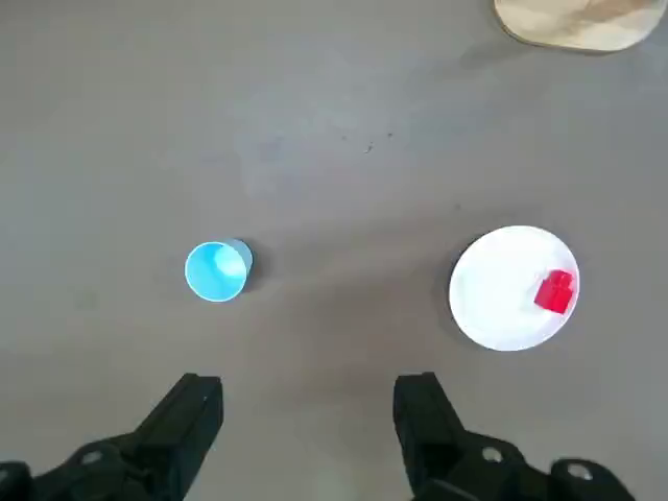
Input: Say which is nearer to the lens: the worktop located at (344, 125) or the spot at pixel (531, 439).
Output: the worktop located at (344, 125)
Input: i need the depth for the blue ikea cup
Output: 566 millimeters
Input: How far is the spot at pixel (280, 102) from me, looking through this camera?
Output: 534 millimeters
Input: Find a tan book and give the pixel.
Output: The camera can't see the tan book from here.
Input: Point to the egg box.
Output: The camera can't see the egg box from here.
